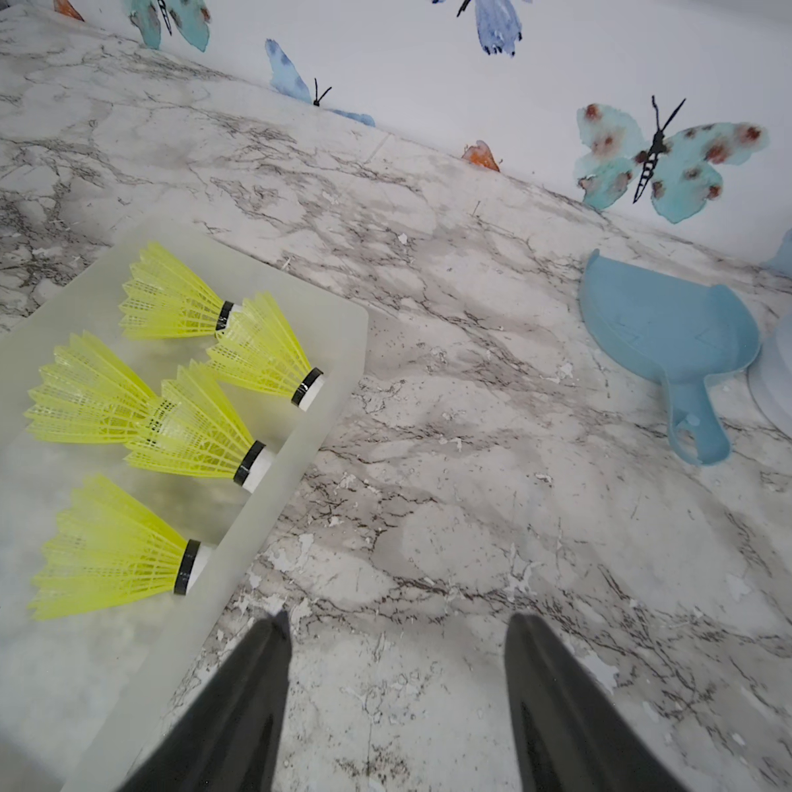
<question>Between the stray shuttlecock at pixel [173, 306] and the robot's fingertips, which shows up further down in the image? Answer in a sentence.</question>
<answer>In the image, the robot's fingertips appear further down.</answer>
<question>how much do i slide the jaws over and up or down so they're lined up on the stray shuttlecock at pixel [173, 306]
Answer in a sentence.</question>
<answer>Lining up the fingers on the stray shuttlecock at pixel [173, 306] means moving them 13.7 cm left and 0.9 cm up.</answer>
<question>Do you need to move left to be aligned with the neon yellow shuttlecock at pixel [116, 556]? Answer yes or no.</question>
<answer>yes</answer>
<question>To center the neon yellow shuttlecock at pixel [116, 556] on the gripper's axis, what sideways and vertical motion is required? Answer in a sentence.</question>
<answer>The sideways and vertical offset from the gripper's axis to the neon yellow shuttlecock at pixel [116, 556] is 12.5 cm left and 6.5 cm down.</answer>
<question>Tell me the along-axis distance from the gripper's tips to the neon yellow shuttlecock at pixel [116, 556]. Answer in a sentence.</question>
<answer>Moving straight along its axis, the tool tip reaches the level of the neon yellow shuttlecock at pixel [116, 556] after 8.7 cm.</answer>
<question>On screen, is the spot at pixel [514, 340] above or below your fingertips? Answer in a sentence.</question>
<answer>In the 2D image, the spot at pixel [514, 340] is above the fingertips.</answer>
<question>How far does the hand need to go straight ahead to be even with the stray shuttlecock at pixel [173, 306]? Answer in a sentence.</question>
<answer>For the fingertips to be even with the stray shuttlecock at pixel [173, 306], the arm must advance 21.0 cm.</answer>
